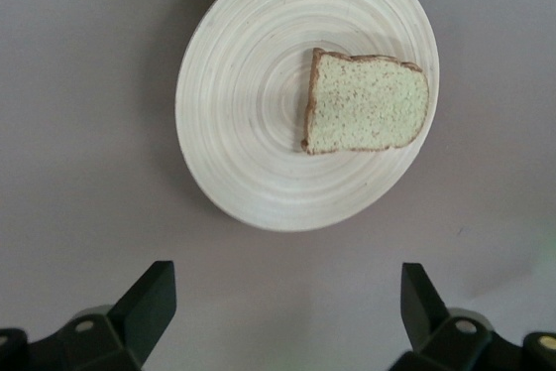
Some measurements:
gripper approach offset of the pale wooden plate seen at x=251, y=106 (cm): 25.0
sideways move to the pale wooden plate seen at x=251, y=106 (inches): 2.2 to the left
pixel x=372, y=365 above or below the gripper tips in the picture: below
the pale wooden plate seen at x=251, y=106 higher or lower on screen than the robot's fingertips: higher
